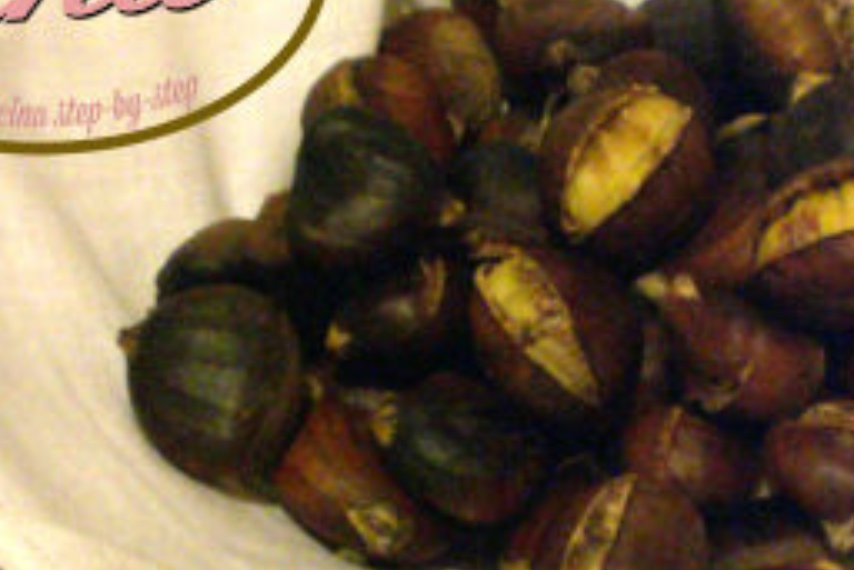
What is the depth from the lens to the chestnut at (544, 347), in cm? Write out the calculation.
Opposite edges: (558, 248), (558, 426)
True span across the view ≈ 3.4 cm
Apparent span = 426 − 248 = 178 px
Focal length ≈ 2180 px
Distance from the camera = focal length × true span ÷ apparent span = 2180 × 3.4 ÷ 178 = 41.6 cm
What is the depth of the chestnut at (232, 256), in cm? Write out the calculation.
Opposite edges: (157, 272), (292, 264)
True span across the view ≈ 2.8 cm
Apparent span = √((292 − 157)² + (272 − 264)²) = 135 px
Distance from the camera = focal length × true span ÷ apparent span = 2180 × 2.8 ÷ 135 = 45.2 cm
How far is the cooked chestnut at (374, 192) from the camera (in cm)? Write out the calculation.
Opposite edges: (359, 107), (359, 278)
True span across the view ≈ 3.4 cm
Apparent span = 278 − 107 = 171 px
Distance from the camera = focal length × true span ÷ apparent span = 2180 × 3.4 ÷ 171 = 43.3 cm
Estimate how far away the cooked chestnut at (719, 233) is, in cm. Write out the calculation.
Opposite edges: (743, 167), (654, 293)
True span across the view ≈ 3.1 cm
Apparent span = √((743 − 654)² + (293 − 167)²) = 154 px
Distance from the camera = focal length × true span ÷ apparent span = 2180 × 3.1 ÷ 154 = 43.9 cm
